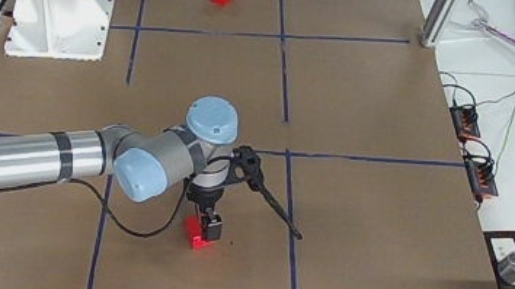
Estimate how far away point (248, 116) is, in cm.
130.5
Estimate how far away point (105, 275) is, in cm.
106.5
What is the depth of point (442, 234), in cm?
111.9
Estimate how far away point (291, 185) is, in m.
1.19
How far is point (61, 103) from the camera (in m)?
1.33
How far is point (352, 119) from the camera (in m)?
1.30
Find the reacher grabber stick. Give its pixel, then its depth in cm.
(482, 22), 164.1 cm
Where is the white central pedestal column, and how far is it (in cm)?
(56, 15), 137.6 cm
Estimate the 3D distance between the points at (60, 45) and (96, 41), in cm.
9.6
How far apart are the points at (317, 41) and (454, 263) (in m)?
0.68
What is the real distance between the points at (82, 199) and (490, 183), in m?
0.96
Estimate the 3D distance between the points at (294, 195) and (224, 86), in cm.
35.0
